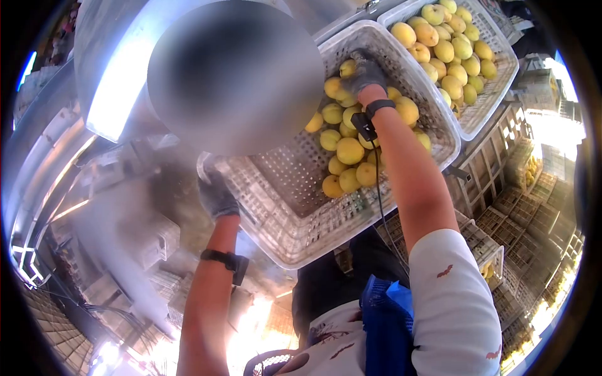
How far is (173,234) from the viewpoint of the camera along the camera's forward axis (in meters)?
1.734

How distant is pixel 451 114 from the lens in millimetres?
306

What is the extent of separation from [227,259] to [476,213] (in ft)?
7.145

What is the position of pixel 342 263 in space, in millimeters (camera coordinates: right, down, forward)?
(339, 557, 1280)

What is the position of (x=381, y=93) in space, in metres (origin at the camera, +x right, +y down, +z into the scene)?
(0.193, -0.207, 0.364)

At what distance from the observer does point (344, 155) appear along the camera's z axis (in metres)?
0.553

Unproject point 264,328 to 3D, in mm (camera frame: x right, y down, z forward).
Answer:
(-308, 1405, 1509)

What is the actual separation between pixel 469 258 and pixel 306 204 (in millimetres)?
578

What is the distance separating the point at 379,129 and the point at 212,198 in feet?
1.263

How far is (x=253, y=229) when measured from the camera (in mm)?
450

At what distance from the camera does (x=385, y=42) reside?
0.289 metres

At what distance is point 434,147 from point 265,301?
200.8 cm

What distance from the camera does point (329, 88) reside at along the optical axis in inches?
19.76

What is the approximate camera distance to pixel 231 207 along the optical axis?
1.303ft

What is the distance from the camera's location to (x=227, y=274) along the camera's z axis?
0.322 m

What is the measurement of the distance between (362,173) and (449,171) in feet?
4.302

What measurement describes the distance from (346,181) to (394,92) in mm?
287

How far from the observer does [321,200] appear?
0.683m
